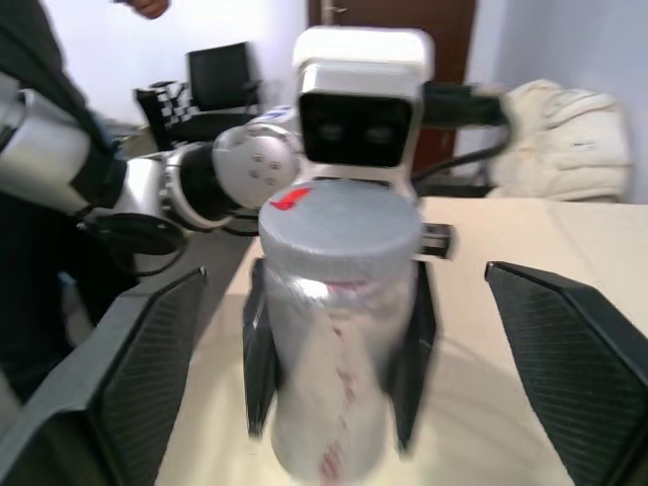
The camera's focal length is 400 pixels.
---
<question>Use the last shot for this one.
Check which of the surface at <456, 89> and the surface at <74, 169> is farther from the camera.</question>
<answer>surface at <74, 169></answer>
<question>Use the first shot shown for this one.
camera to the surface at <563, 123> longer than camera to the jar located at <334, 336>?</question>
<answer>Yep</answer>
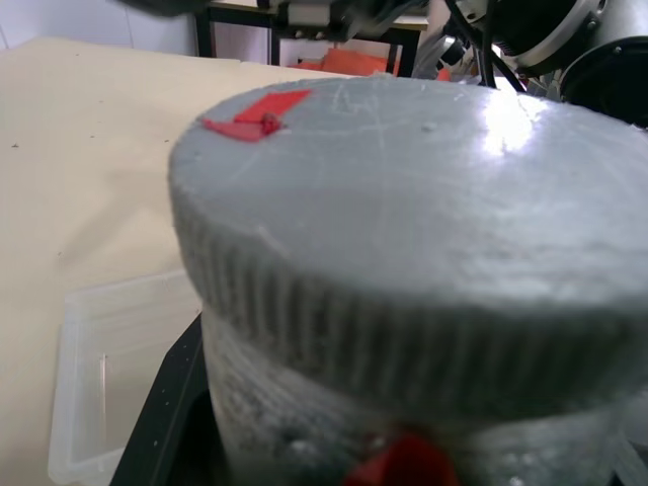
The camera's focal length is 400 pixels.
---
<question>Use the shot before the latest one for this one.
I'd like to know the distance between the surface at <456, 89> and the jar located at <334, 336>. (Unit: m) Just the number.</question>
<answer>0.117</answer>
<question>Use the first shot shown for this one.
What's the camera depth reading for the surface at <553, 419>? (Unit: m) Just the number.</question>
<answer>0.075</answer>
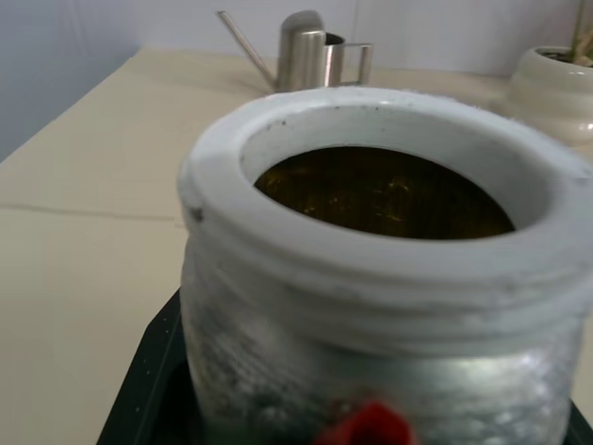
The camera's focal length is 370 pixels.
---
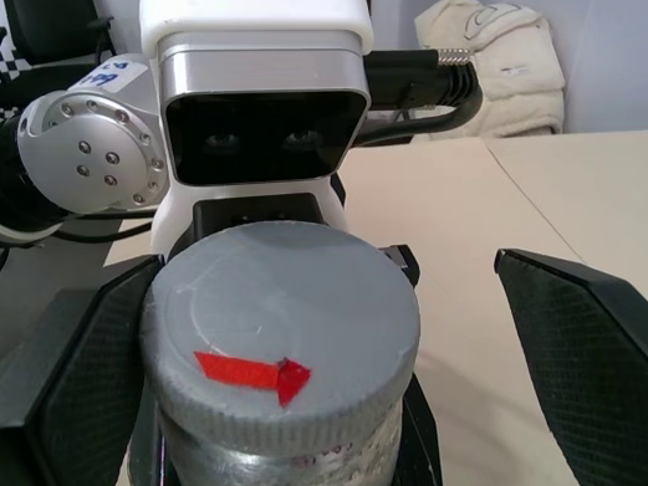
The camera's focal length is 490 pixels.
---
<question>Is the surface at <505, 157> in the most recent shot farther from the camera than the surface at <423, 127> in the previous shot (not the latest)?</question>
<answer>Yep</answer>
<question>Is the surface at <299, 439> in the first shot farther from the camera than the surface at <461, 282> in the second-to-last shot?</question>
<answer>Yep</answer>
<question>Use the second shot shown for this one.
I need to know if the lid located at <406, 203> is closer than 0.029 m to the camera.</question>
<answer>Nope</answer>
